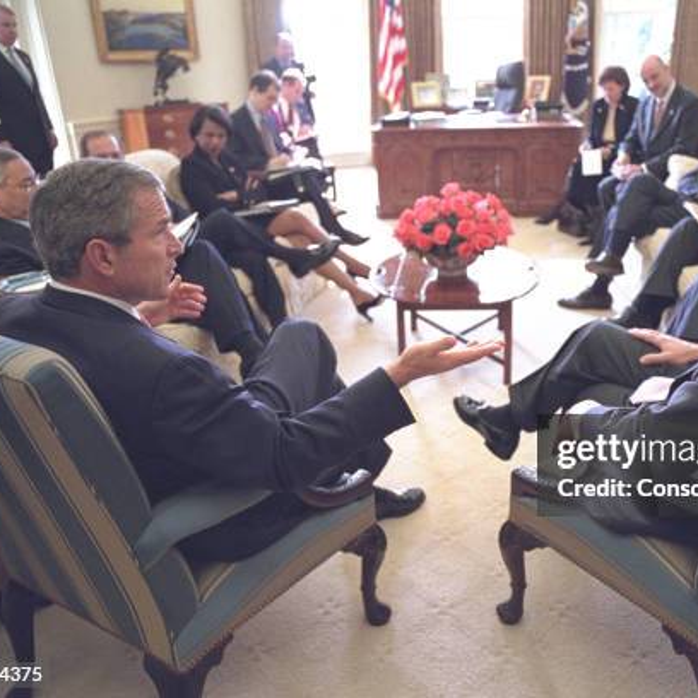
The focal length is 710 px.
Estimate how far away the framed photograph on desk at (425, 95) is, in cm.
698.4
